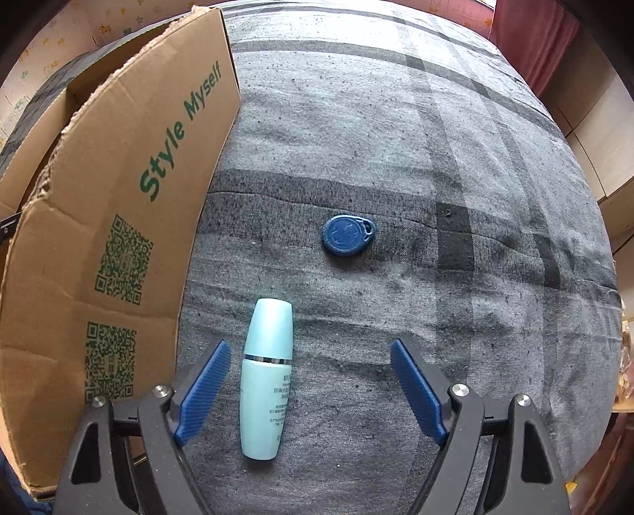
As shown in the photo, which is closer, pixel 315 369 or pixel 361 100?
pixel 315 369

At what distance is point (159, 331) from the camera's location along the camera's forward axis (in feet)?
0.358

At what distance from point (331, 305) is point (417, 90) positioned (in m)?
0.266

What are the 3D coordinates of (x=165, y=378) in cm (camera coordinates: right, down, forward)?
(-8.4, 5.9, 11.1)

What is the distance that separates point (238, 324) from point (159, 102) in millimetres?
132

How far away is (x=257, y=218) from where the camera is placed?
0.152 meters

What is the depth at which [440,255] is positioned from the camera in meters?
0.146

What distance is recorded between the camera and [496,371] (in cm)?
12.1

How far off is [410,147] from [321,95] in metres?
0.101

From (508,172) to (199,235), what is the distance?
0.937 feet

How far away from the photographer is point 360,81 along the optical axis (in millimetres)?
203

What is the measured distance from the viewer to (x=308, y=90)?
0.196 m

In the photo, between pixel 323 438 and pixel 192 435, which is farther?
pixel 323 438

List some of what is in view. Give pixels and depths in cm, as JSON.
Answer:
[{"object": "grey plaid bedcover", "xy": [436, 159], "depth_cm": 17.0}]

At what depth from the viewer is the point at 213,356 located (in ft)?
0.305

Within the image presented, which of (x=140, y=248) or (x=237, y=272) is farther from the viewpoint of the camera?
(x=237, y=272)

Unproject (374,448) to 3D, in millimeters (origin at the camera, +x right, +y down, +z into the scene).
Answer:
(36, 101, 113)

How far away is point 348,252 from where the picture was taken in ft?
0.473
